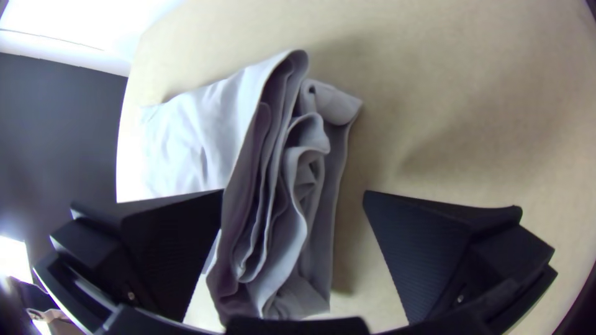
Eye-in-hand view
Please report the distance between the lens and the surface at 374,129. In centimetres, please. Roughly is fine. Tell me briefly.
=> The depth of the surface at 374,129 is 13 centimetres.
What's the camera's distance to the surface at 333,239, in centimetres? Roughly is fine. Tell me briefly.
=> Seen from the camera, the surface at 333,239 lies at a depth of 14 centimetres.
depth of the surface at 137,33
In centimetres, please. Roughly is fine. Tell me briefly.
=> The camera is separated from the surface at 137,33 by 41 centimetres.
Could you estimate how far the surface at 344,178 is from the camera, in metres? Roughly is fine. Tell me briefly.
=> The range from the camera to the surface at 344,178 is 0.14 metres.
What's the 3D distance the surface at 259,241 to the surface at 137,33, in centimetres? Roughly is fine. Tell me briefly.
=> The straight-line distance between the surface at 259,241 and the surface at 137,33 is 63 centimetres.
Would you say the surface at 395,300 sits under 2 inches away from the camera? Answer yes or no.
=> No
